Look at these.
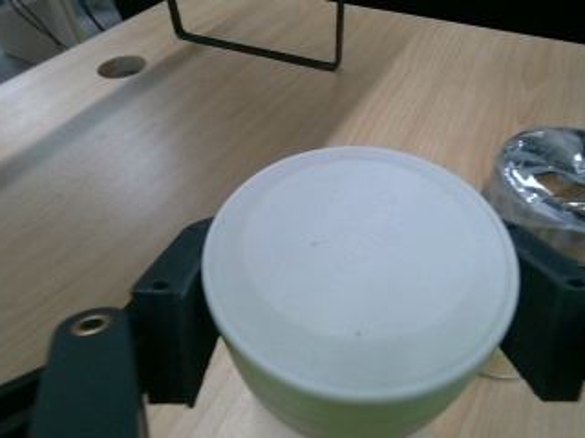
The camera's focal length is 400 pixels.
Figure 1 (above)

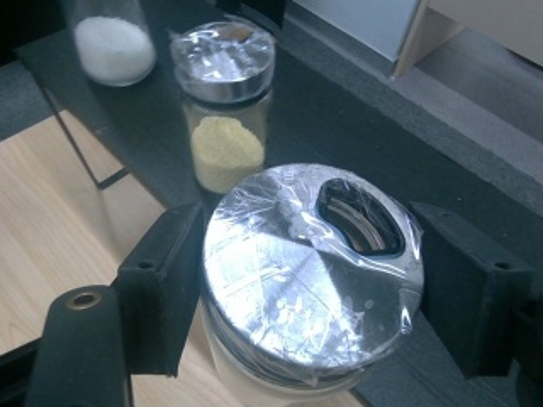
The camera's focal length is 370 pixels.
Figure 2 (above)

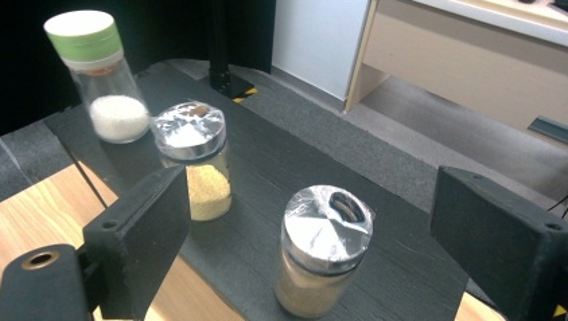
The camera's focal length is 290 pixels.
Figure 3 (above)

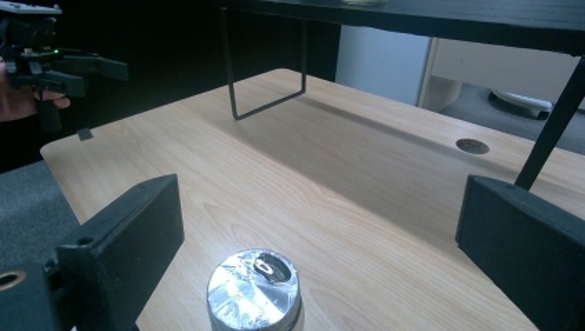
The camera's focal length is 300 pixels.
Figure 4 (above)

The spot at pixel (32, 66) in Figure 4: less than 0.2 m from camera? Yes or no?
No
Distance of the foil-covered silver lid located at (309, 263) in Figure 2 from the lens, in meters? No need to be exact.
0.09
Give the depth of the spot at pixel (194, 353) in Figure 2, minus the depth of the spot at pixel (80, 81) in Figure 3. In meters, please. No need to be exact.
0.17
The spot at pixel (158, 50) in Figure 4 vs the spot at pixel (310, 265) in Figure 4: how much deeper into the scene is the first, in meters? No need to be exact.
0.85
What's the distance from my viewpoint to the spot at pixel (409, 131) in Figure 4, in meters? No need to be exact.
0.64
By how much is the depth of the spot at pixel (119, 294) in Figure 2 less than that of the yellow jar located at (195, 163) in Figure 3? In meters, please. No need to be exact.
0.18
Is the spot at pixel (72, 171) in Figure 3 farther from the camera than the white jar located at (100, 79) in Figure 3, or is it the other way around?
spot at pixel (72, 171) in Figure 3
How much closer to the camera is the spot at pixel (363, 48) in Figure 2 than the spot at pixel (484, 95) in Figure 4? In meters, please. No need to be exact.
0.55
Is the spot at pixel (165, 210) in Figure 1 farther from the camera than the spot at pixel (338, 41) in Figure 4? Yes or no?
No
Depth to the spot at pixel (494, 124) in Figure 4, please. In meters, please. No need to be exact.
2.03
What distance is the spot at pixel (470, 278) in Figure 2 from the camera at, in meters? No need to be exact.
0.08
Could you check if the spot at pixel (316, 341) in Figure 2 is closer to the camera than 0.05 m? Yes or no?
No
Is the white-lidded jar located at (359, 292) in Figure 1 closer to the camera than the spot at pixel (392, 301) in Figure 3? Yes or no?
Yes
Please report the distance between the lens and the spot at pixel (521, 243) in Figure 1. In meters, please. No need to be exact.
0.08
